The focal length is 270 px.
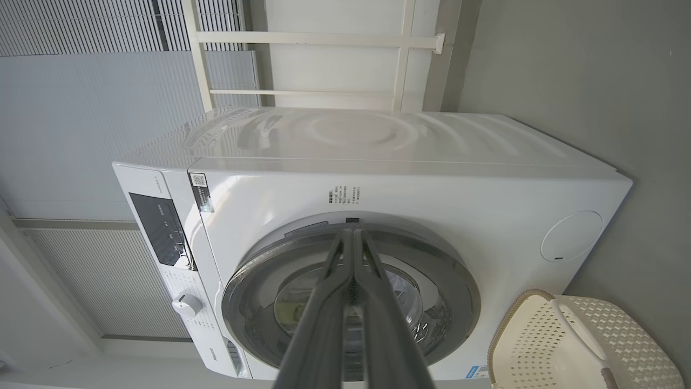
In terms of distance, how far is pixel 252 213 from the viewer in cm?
39.6

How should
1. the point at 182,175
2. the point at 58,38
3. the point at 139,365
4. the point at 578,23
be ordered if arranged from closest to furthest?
the point at 182,175 → the point at 578,23 → the point at 58,38 → the point at 139,365

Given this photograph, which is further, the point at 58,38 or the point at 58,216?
the point at 58,216

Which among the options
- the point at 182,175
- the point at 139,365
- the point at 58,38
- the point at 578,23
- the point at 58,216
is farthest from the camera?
the point at 139,365

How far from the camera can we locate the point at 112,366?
1.770m

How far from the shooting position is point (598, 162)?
0.451 metres

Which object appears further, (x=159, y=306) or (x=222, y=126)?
(x=159, y=306)

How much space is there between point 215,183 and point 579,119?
0.667 metres

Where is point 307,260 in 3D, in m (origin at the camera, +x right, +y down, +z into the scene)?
(-0.055, 0.104, 0.394)

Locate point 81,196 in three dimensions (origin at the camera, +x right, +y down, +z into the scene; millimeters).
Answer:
(-1314, 28, 1255)

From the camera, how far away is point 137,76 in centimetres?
100.3

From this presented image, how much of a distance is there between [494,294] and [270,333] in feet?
1.389

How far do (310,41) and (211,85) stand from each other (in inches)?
16.48

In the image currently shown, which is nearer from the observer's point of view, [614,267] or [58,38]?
[614,267]

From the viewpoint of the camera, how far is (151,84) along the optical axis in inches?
40.14

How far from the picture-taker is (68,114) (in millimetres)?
1063

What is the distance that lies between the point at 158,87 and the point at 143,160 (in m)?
0.871

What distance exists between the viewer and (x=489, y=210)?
0.402 metres

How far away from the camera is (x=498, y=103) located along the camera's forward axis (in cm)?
74.3

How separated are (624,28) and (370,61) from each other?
29.30 inches

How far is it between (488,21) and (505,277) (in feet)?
2.484

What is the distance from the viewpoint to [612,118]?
0.432 m

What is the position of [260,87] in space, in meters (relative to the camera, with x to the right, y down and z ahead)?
(-0.336, -0.414, 1.050)
